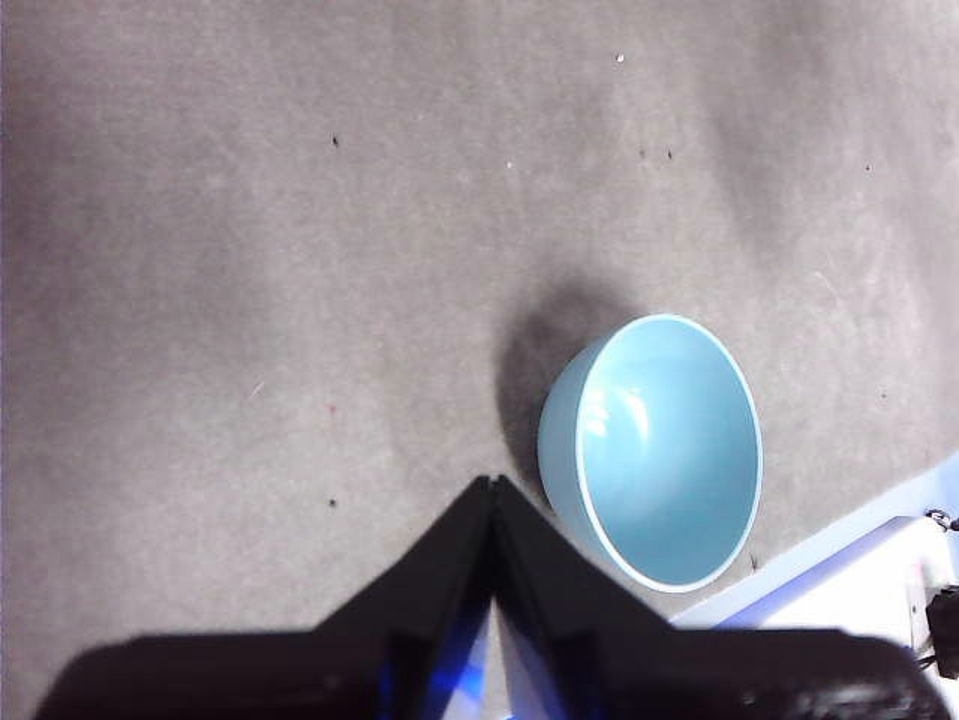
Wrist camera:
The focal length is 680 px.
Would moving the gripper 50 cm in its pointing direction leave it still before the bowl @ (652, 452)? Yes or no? no
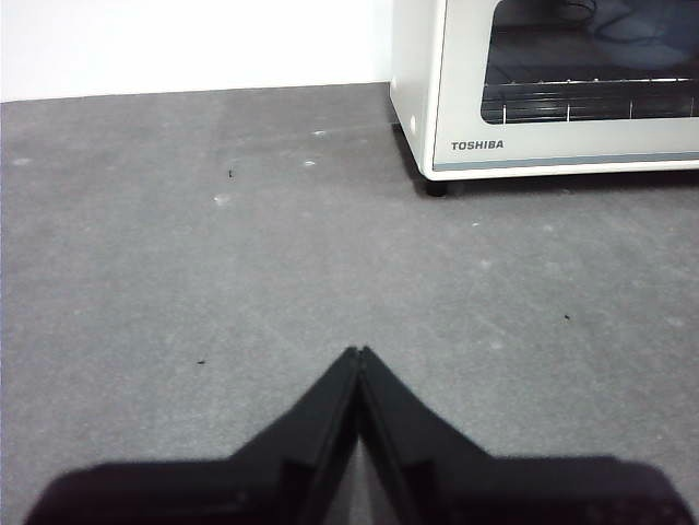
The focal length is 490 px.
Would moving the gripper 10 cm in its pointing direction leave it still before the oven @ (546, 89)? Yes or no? yes
